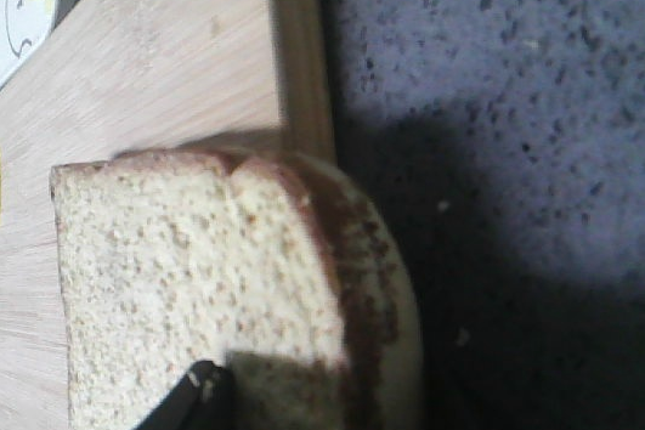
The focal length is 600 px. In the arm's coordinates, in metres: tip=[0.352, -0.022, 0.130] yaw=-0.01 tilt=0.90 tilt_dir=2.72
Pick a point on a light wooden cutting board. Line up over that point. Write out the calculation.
Light wooden cutting board: pixel (175, 54)
Where the gripper would land: (320, 403)
Gap right in the image ≈ -0.069 m
Gap up in the image ≈ 0.084 m
Image right, in the arm's axes = (cos(yaw), sin(yaw)) = (cos(-0.01), sin(-0.01)) = (1.000, -0.010)
Image up, in the arm's axes = (-sin(yaw), cos(yaw)) = (0.010, 1.000)
Move = gap right · image right + gap up · image up = -0.069 · (1.000, -0.010) + 0.084 · (0.010, 1.000) = (-0.068, 0.085) m
Target = tip + move = (0.352, -0.022) + (-0.068, 0.085) = (0.284, 0.063) m
Length of the move = √((-0.068)² + 0.085²) = 0.109 m
Already lined up (within 0.02 m)? 0.109 ≥ 0.02, so no
